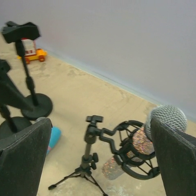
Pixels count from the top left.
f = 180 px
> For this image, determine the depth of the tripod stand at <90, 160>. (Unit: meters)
about 0.377 m
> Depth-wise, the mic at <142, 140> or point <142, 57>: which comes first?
the mic at <142, 140>
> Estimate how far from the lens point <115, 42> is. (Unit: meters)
about 0.646 m
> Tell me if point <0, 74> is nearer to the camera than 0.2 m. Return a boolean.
false
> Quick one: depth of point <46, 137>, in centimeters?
about 13.4 cm
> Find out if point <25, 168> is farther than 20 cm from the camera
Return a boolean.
false
